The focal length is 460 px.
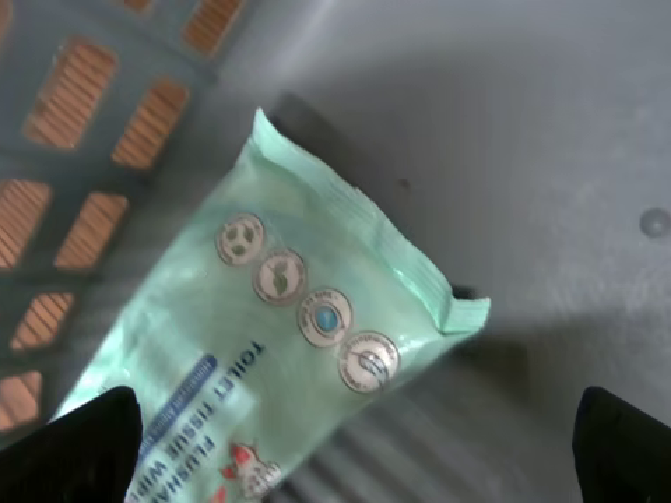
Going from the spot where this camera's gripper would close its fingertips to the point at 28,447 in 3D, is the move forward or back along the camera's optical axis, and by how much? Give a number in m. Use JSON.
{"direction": "back", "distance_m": 0.024}

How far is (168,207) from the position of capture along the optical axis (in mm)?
144

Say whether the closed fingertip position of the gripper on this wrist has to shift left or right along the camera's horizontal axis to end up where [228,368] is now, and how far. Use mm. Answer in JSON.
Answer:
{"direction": "left", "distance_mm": 30}

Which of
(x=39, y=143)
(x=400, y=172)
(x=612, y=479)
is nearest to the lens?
(x=612, y=479)

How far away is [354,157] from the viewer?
0.13 metres

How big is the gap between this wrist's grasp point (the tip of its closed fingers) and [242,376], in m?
0.04

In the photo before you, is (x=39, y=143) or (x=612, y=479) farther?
(x=39, y=143)

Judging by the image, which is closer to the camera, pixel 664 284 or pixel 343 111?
pixel 664 284

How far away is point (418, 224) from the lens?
126 mm

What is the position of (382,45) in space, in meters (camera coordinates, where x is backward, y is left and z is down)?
(-0.127, -0.013, -0.058)

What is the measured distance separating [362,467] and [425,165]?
0.300 ft

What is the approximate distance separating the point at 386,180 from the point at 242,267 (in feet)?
0.15

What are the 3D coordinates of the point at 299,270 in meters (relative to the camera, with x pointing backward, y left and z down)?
(-0.118, 0.009, 0.005)

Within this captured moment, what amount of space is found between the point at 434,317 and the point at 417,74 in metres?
0.07

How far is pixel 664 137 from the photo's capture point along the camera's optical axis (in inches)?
4.16

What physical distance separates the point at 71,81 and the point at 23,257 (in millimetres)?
50

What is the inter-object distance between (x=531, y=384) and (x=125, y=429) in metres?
0.10

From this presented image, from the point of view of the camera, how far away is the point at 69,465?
7.6cm

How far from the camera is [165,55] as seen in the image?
0.378 ft

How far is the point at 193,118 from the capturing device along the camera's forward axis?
134mm

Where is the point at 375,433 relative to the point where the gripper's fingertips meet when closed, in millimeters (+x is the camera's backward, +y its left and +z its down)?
(-39, -10, 20)

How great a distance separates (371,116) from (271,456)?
9.5 centimetres

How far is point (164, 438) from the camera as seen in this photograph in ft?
0.40

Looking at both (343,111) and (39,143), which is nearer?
(39,143)

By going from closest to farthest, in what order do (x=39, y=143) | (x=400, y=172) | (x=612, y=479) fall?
(x=612, y=479) < (x=39, y=143) < (x=400, y=172)

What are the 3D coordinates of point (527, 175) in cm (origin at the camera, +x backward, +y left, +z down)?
(-11.6, -5.0, -2.0)

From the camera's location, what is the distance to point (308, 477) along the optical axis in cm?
14.2
